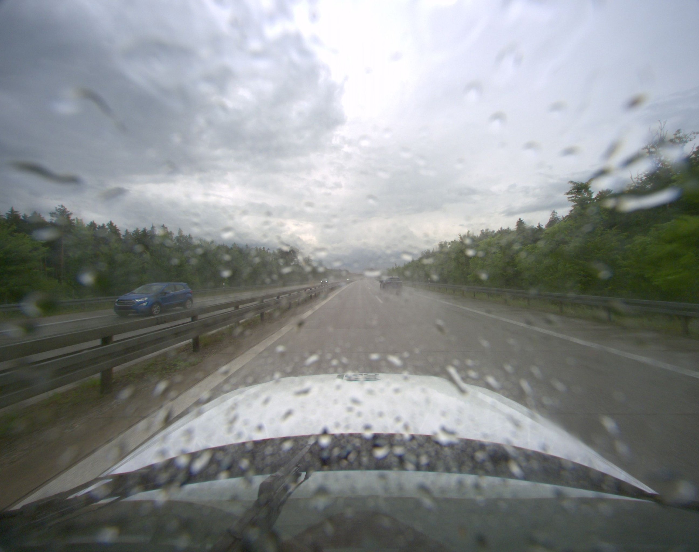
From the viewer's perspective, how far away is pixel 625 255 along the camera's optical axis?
11.6m

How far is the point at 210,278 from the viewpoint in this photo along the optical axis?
34579 millimetres

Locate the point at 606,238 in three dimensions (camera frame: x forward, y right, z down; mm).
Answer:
(12180, 11758, -1664)

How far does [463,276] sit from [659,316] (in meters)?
19.2

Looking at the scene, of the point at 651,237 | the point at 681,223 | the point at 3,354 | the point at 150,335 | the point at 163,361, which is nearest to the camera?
the point at 3,354

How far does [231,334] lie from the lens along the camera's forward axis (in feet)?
24.1

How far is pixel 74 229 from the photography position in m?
18.1

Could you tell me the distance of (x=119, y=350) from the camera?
3.64m

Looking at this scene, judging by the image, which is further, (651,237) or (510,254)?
(510,254)

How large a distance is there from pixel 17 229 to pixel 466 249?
109ft

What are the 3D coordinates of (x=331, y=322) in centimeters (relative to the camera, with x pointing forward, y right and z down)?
(883, -76, 159)

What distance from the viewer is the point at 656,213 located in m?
27.2

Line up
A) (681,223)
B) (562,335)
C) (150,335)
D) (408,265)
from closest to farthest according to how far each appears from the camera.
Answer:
1. (150,335)
2. (562,335)
3. (681,223)
4. (408,265)

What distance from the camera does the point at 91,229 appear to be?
18.4m

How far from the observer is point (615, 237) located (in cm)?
1240

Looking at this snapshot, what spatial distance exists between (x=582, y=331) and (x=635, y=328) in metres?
1.69

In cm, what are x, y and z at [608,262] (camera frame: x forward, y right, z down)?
(1183, 1151, -53)

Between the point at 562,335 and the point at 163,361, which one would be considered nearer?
the point at 163,361

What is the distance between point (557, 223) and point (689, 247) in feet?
19.7

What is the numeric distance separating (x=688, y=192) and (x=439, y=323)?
9371 mm

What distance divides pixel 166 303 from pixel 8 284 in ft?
26.3

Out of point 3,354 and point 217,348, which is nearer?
point 3,354

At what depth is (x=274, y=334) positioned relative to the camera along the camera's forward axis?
7.05 m
